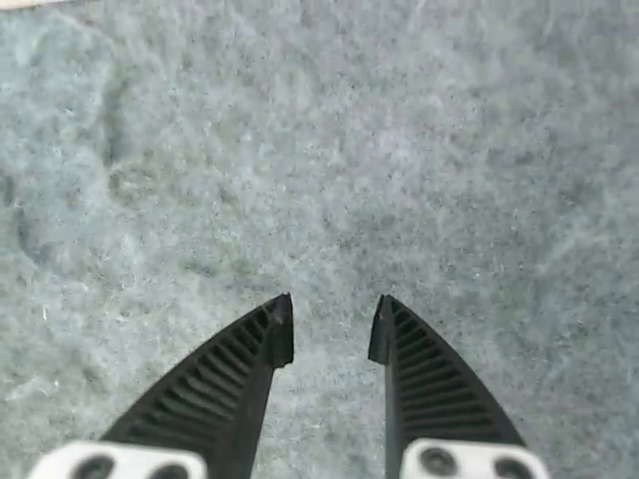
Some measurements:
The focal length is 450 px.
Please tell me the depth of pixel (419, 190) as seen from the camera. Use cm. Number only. 15.7
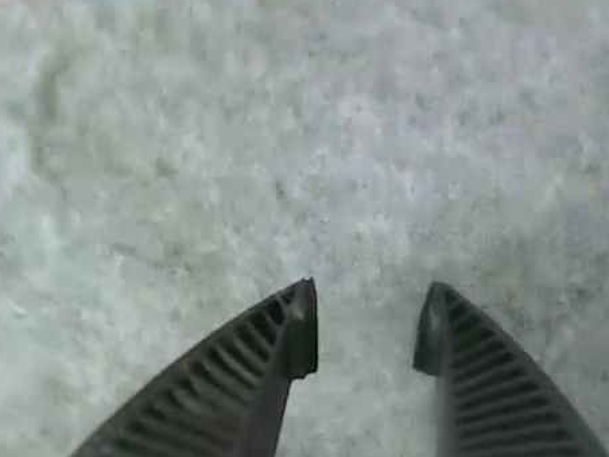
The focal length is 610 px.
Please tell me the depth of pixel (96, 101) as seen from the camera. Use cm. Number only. 20.5
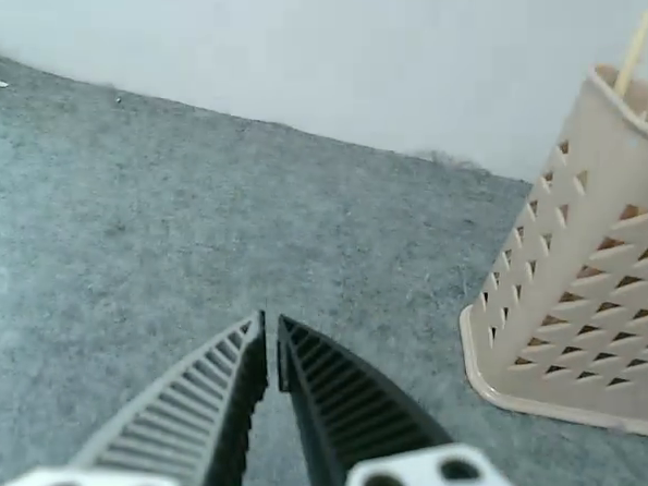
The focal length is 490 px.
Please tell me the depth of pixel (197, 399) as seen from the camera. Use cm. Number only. 9.3
